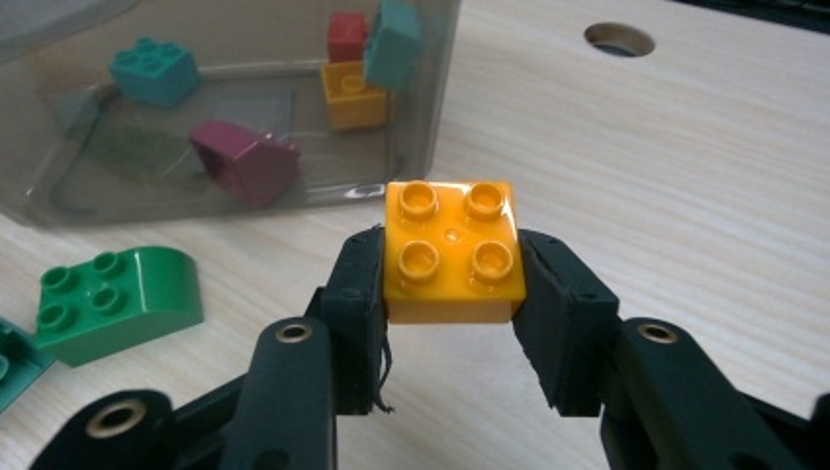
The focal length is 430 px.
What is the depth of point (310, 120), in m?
0.158
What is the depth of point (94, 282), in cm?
15.7
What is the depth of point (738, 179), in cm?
22.2
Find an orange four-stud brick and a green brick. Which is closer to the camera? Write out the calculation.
Orange four-stud brick: pixel (451, 247), depth ≈ 9.5 cm
Green brick: pixel (118, 298), depth ≈ 14.8 cm
Depths: 9.5 < 14.8
Closer to the camera: orange four-stud brick
